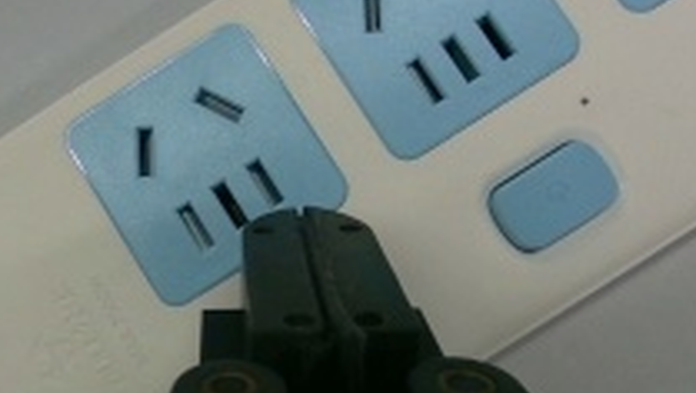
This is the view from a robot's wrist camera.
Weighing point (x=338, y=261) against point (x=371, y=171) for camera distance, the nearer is point (x=338, y=261).
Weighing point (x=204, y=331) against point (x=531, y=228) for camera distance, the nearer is point (x=204, y=331).
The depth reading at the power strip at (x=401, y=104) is 11.5 centimeters.
